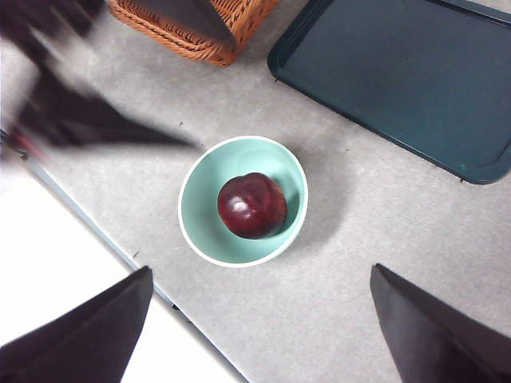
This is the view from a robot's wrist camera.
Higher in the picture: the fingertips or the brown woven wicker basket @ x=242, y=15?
The brown woven wicker basket @ x=242, y=15.

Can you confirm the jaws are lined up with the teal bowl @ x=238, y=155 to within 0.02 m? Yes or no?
No.

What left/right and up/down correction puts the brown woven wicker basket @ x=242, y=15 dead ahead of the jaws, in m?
Left 0.02 m, up 0.10 m.

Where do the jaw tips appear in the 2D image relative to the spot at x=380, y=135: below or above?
Below.

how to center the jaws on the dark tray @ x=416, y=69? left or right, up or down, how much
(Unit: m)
Right 0.15 m, up 0.05 m.

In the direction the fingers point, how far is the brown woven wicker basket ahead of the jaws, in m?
0.29 m.

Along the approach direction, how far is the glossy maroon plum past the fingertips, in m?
0.17 m.

